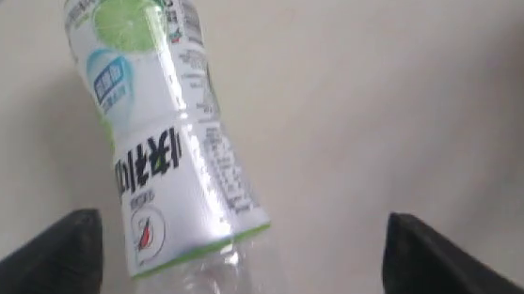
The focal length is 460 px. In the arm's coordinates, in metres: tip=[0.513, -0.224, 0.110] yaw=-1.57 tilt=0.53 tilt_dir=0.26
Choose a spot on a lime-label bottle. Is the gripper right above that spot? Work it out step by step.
Lime-label bottle: pixel (175, 181)
Where the gripper would land: (284, 218)
Error right in the image ≈ -0.042 m
Error up in the image ≈ 0.018 m
Image right, in the arm's axes = (cos(yaw), sin(yaw)) = (cos(-1.57), sin(-1.57)) = (0.001, -1.000)
Image up, in the arm's axes = (-sin(yaw), cos(yaw)) = (1.000, 0.001)
Move = error right × image right + error up × image up = -0.042 × (0.001, -1.000) + 0.018 × (1.000, 0.001) = (0.018, 0.042) m
New position = tip + move = (0.513, -0.224) + (0.018, 0.042) = (0.531, -0.182) m
Distance to move = √(0.018² + 0.042²) = 0.046 m
Lined up (within 0.02 m)? 0.046 ≥ 0.02, so no
